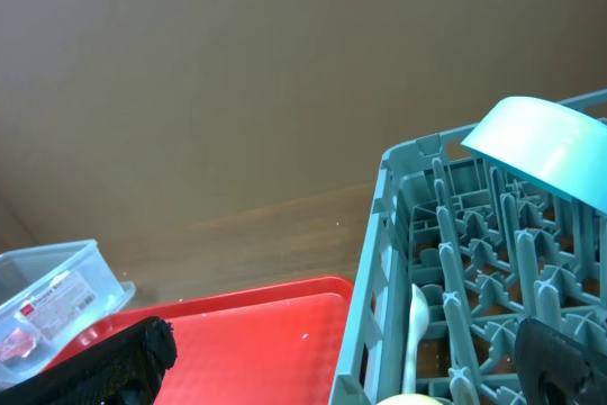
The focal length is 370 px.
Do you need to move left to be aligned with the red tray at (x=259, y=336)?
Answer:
Yes
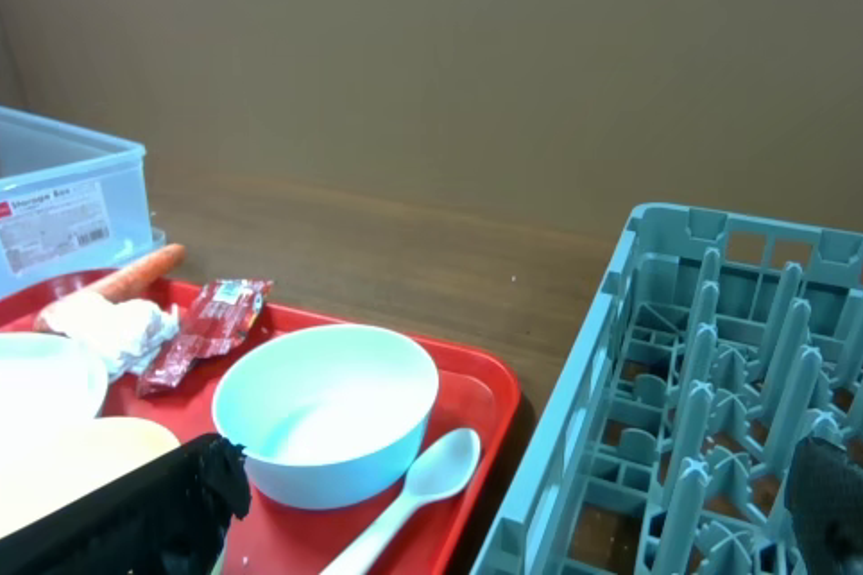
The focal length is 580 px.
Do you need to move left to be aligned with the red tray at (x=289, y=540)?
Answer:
Yes
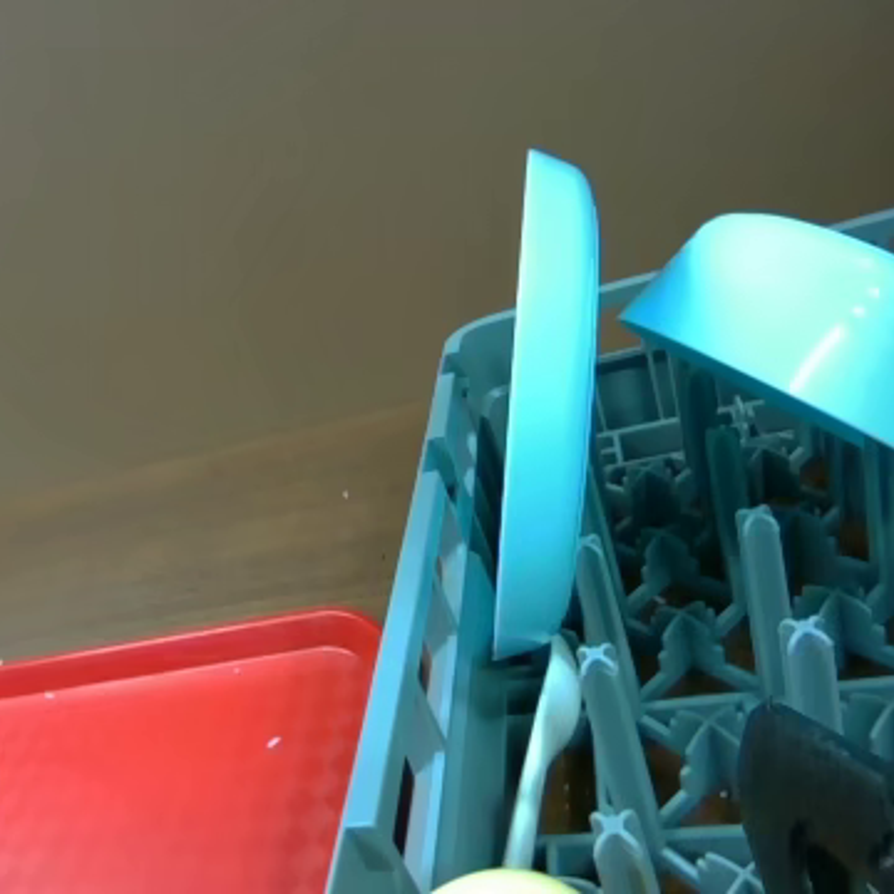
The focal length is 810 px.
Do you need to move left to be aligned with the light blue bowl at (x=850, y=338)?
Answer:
No
